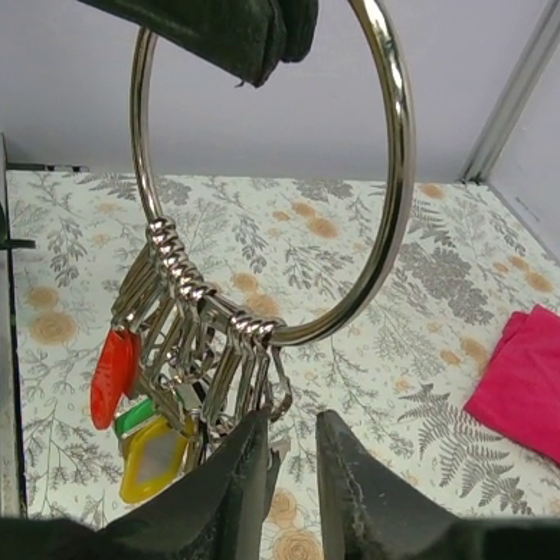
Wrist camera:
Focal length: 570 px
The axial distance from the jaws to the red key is 3.7 cm.
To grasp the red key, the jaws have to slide left.
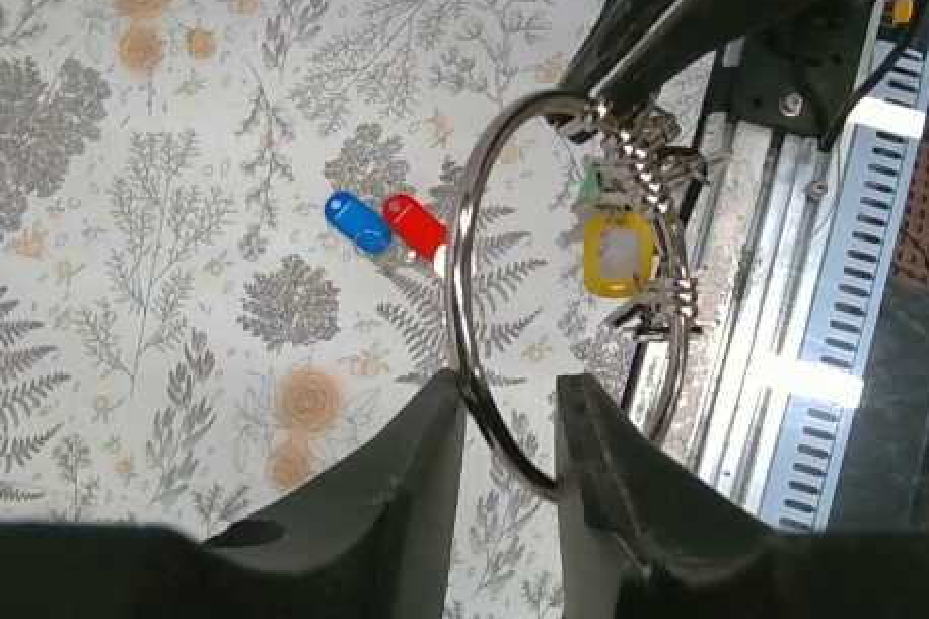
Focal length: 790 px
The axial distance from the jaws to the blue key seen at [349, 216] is 26.0 cm.
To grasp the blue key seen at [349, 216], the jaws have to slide left.
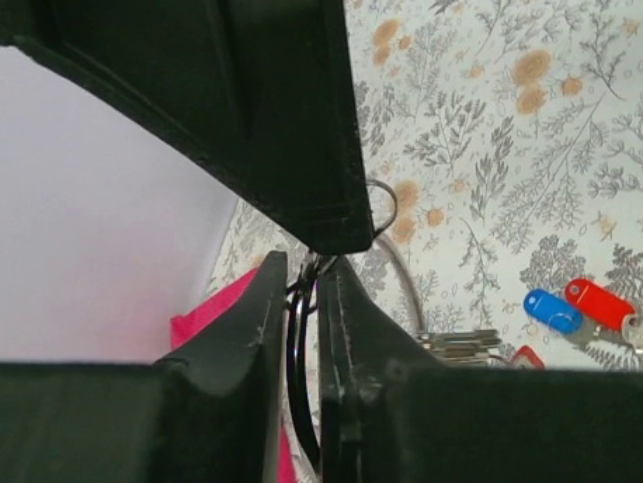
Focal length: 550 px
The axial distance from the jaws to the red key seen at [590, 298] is 11.1 cm.
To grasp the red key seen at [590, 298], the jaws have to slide right.
